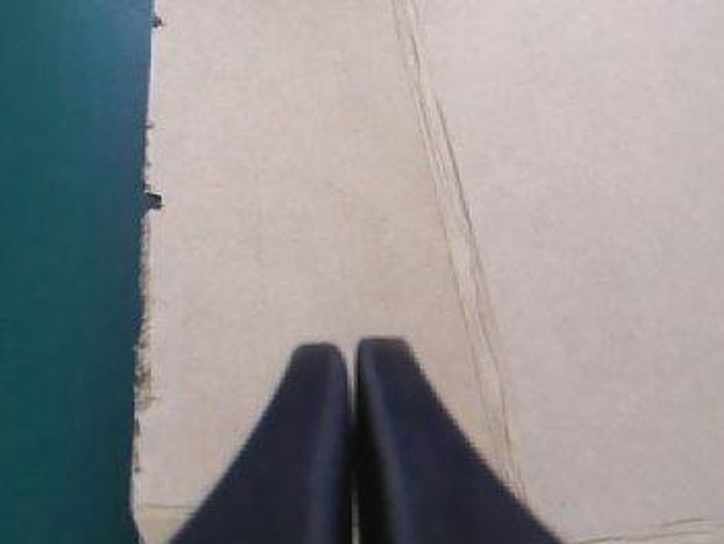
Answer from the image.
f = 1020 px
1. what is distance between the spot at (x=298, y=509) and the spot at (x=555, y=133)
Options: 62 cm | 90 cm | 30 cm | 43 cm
30 cm
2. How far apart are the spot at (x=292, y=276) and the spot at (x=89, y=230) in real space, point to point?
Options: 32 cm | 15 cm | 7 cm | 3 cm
7 cm
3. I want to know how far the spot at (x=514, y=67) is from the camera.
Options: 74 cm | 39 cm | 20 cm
39 cm
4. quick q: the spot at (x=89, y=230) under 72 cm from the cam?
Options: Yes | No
Yes
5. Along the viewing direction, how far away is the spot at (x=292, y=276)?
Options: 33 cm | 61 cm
33 cm
